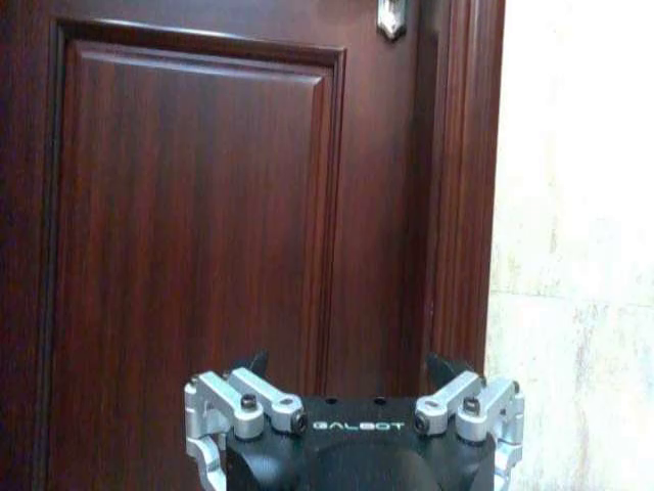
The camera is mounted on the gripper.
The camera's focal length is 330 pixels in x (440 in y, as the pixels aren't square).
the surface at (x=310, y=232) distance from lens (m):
0.522
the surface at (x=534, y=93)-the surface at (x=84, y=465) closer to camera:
surface at (x=534, y=93)
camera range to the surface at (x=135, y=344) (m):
0.510
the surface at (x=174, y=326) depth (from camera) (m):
0.513
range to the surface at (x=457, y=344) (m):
0.412
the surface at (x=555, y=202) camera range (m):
0.436
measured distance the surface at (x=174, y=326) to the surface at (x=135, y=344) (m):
0.063
